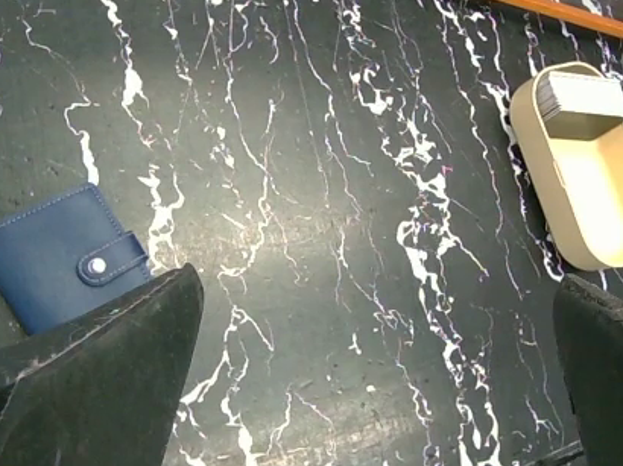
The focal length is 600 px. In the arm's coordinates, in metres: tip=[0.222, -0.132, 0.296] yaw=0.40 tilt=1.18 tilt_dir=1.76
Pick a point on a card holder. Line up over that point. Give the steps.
Card holder: at (63, 257)
Spot straight below the gripper: (189, 330)
Gap right in the image ≈ -0.081 m
Gap up in the image ≈ 0.041 m
Image right, in the arm's axes = (cos(yaw), sin(yaw)) = (cos(0.40), sin(0.40)) = (0.921, 0.389)
Image up, in the arm's axes = (-sin(yaw), cos(yaw)) = (-0.389, 0.921)
Move = gap right * image right + gap up * image up = -0.081 * (0.921, 0.389) + 0.041 * (-0.389, 0.921) = (-0.091, 0.006) m
New position = tip + move = (0.222, -0.132) + (-0.091, 0.006) = (0.131, -0.126) m
Distance to move = sqrt((-0.091)^2 + 0.006^2) = 0.091 m
Lined up before moving (within 0.02 m)? 0.091 >= 0.02, so no
